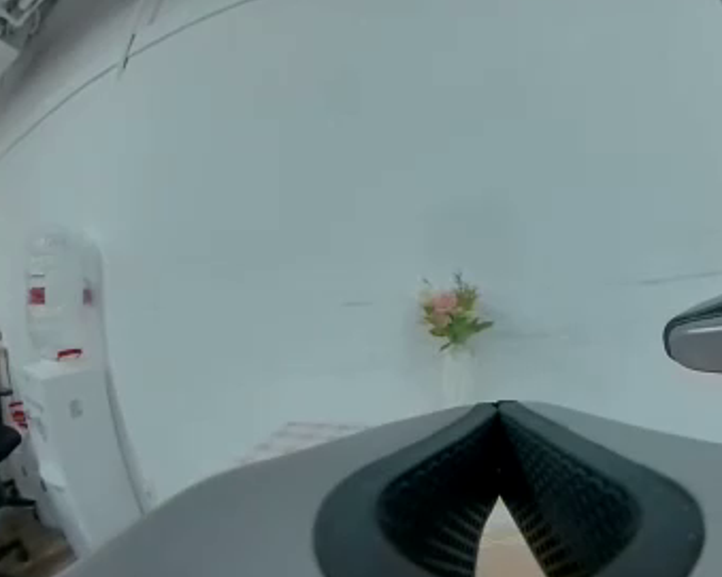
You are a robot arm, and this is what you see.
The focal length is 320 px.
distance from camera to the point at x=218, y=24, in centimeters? 105.4 cm.
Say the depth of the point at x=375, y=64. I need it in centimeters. 81.1 cm.
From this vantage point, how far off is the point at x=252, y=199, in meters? 0.955 m.
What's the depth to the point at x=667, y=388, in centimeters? 54.0 cm.
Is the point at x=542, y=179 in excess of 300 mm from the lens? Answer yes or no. Yes.
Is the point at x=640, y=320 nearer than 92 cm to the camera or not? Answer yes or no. Yes.
